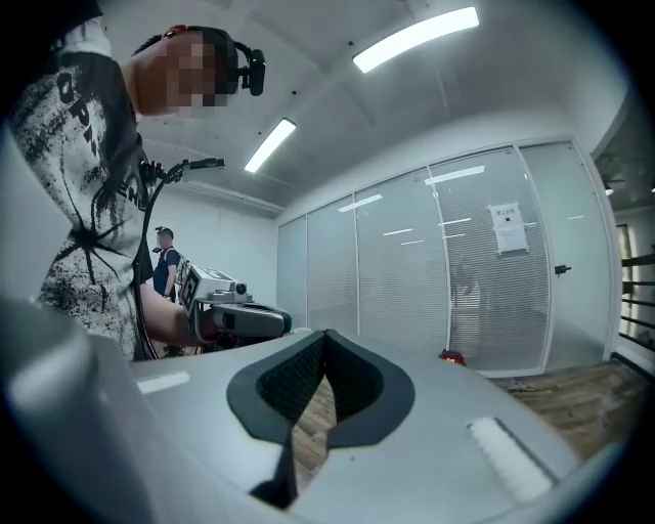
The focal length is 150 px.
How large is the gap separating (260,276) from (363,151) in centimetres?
312.9

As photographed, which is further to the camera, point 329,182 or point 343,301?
point 329,182

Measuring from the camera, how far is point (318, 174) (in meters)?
2.84

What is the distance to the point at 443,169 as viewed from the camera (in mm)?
1405

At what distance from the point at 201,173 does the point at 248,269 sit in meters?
2.35

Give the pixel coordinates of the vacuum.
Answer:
(447, 362)

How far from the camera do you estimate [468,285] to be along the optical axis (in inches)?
47.46

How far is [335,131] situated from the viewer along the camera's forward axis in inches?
89.68

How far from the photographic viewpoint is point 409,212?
5.480ft

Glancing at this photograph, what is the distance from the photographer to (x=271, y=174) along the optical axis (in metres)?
3.27

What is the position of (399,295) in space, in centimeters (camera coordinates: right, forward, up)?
(84.5, 166.9, -44.7)

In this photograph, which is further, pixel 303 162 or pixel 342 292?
pixel 303 162

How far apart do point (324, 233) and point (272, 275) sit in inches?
66.32

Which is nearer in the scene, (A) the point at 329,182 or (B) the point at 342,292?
(B) the point at 342,292

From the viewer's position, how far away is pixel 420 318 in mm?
1478

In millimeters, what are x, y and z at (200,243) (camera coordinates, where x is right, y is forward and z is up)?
(-2497, 2545, 270)

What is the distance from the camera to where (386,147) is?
1909 millimetres

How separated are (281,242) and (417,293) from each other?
285.6 cm
